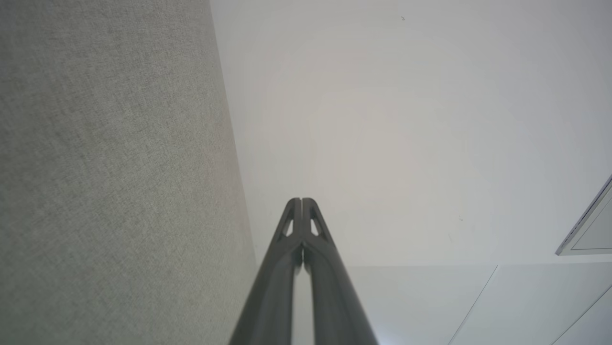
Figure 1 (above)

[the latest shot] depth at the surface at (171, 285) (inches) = 9
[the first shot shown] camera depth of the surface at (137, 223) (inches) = 7
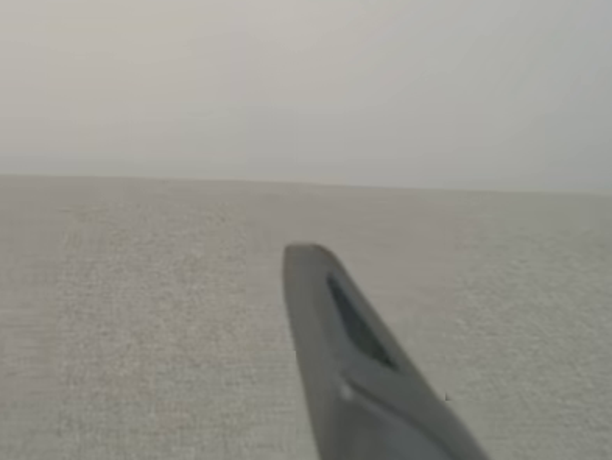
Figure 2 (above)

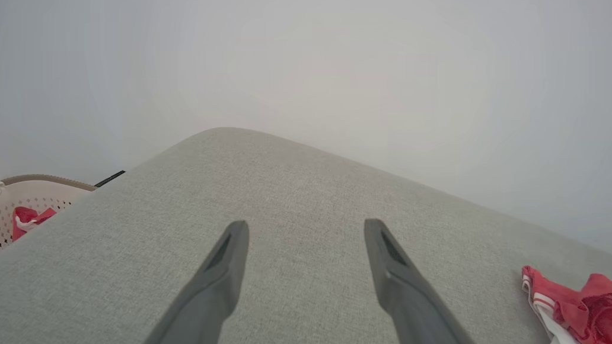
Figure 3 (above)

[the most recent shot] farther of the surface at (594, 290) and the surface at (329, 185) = surface at (329, 185)
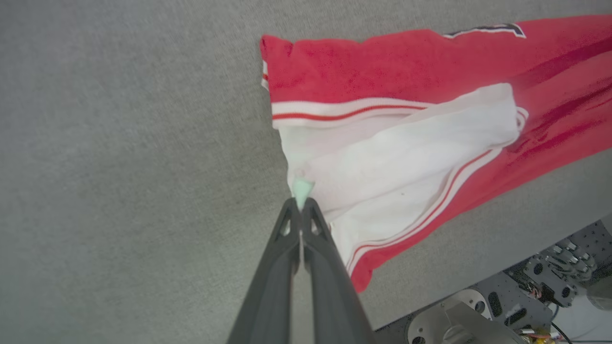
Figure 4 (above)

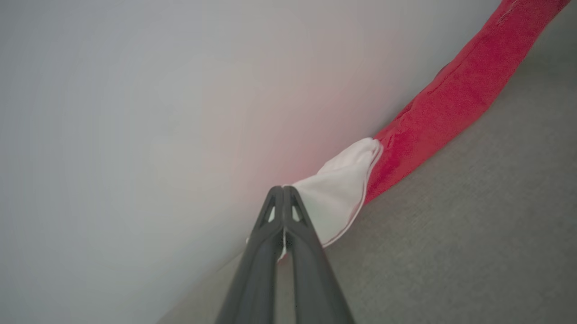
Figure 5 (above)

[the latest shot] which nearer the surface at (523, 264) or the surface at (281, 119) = surface at (523, 264)
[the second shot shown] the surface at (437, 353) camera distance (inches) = 14
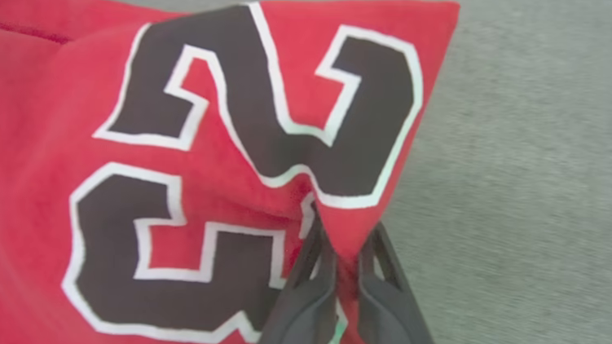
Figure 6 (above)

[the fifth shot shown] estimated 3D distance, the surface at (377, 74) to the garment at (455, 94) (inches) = 4
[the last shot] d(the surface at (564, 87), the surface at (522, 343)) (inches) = 5
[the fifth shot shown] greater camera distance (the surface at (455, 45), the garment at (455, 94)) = surface at (455, 45)
